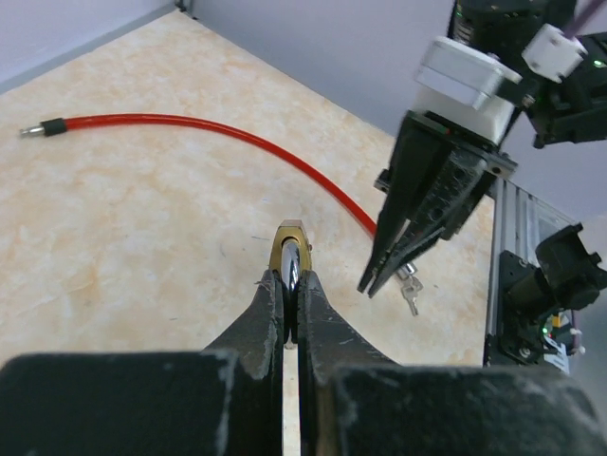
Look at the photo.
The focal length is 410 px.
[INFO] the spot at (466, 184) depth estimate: 26.5 cm.
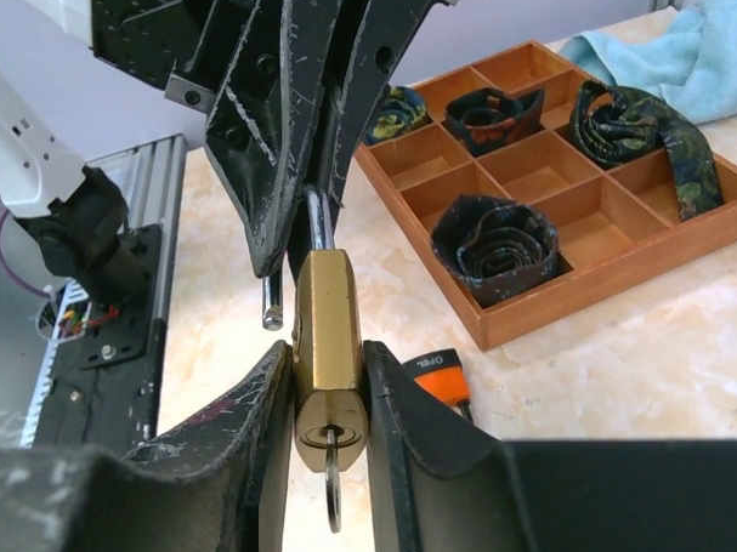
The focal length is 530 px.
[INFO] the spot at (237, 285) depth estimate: 55.1 cm.
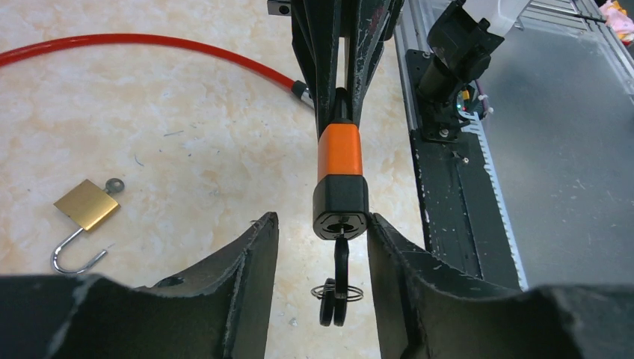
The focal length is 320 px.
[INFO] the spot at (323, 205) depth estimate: 12.8 cm.
